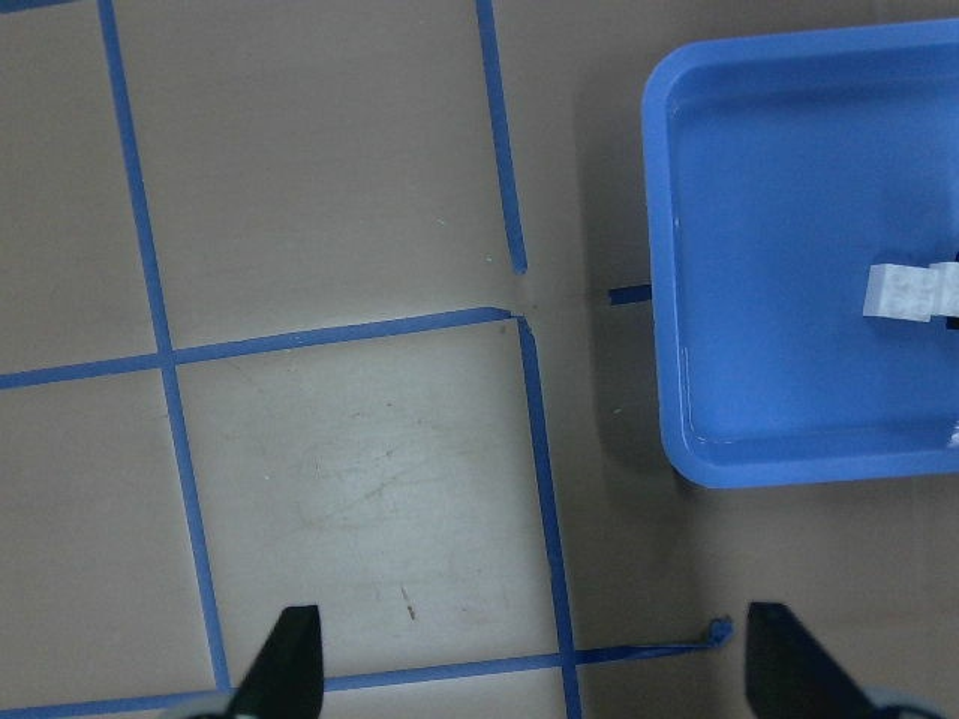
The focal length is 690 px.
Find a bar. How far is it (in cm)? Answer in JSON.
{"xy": [905, 289], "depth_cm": 41.9}
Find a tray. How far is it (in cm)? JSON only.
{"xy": [663, 301], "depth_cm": 41.5}
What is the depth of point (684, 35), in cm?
43.2
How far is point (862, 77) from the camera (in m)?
0.422
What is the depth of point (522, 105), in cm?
44.1
